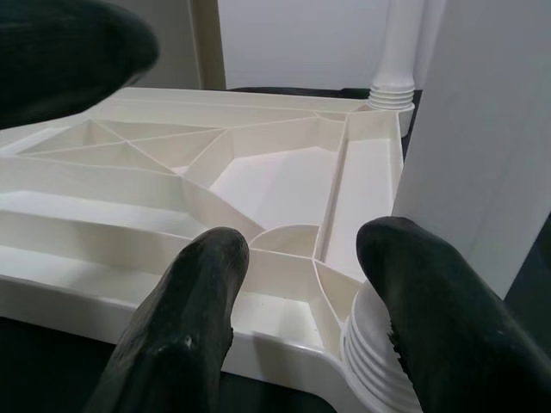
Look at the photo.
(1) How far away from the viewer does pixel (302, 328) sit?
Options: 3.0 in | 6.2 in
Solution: 6.2 in
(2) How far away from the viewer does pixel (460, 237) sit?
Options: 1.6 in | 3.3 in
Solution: 3.3 in
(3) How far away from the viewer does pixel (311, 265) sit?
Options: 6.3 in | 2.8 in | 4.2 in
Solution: 6.3 in
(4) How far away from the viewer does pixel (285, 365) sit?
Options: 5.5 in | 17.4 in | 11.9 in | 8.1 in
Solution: 5.5 in
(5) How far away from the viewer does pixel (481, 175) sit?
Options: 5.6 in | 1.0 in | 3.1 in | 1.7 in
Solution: 3.1 in
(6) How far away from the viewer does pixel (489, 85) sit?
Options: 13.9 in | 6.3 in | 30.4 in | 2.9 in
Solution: 2.9 in
